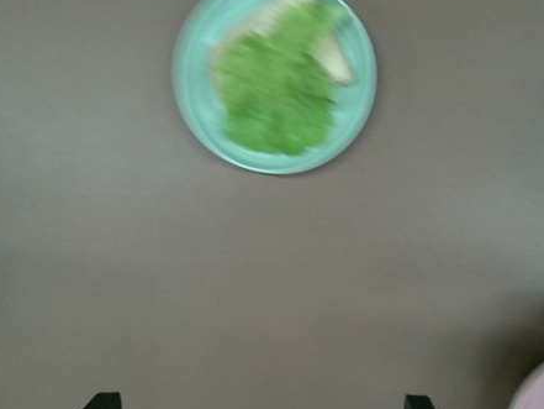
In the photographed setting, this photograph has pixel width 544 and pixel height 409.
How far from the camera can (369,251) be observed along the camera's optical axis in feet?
1.676

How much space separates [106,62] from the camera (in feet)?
1.742

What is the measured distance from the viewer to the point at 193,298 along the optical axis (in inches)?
20.58

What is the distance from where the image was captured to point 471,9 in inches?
19.84

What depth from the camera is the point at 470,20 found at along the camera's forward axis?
504 mm

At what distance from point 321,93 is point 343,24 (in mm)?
76

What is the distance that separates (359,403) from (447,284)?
0.534ft

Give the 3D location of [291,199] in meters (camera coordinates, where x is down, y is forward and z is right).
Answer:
(-0.005, 0.517, 0.022)

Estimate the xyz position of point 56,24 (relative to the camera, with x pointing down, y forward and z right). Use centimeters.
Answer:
(-19.2, 53.5, -23.0)

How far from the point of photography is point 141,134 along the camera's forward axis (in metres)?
0.528

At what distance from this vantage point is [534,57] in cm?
49.9

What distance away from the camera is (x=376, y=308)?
0.510 m

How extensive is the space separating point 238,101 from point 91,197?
0.633 feet

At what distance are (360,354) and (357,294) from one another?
0.217ft

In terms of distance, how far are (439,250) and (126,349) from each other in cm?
36.2

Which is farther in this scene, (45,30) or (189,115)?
(45,30)

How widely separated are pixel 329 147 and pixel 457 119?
0.457 feet

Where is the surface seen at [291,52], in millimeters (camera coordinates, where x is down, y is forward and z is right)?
(-148, 482, 20)

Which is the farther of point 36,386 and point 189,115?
point 36,386

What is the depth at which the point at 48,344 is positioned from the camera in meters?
0.535
